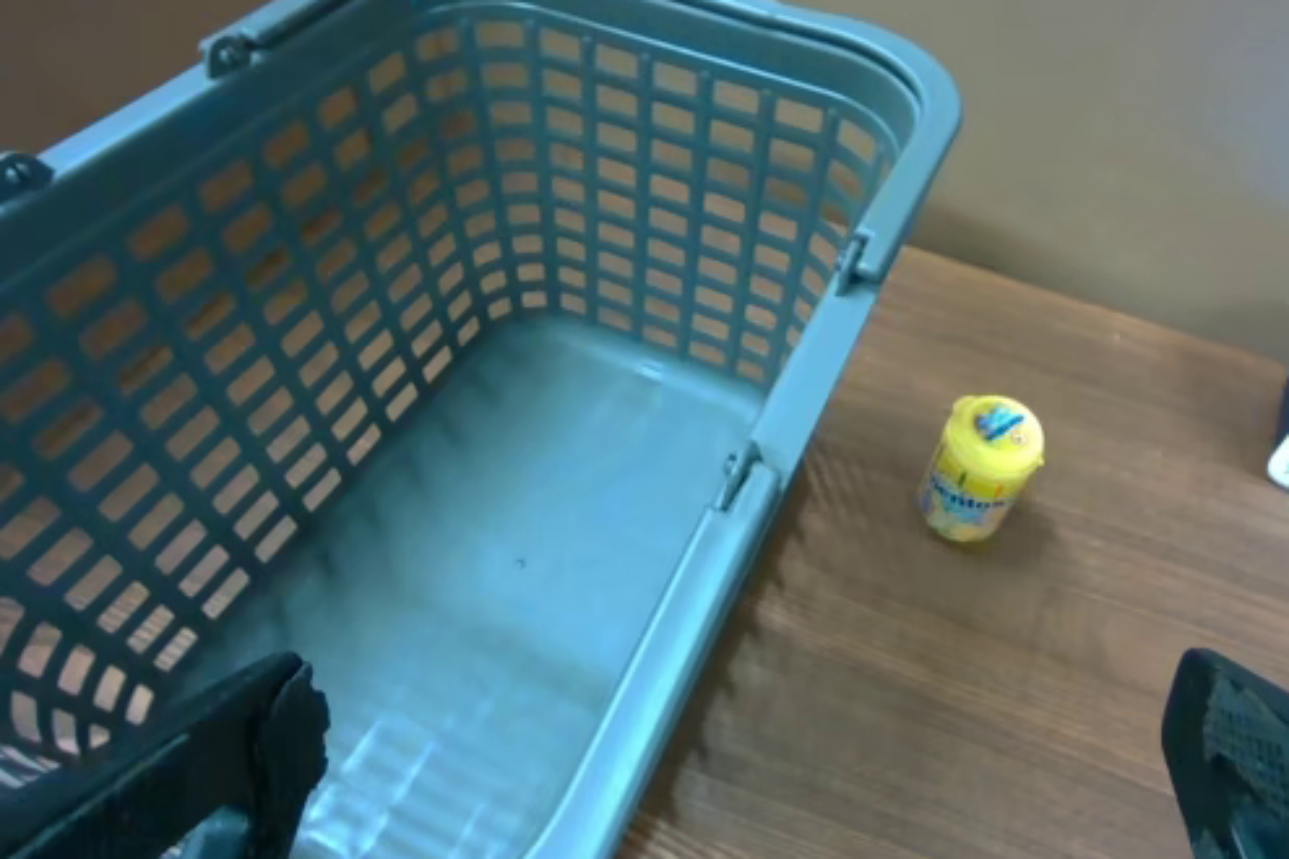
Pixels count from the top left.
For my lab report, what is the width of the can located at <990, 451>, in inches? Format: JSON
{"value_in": 2.0}
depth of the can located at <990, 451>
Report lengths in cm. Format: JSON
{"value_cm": 48.1}
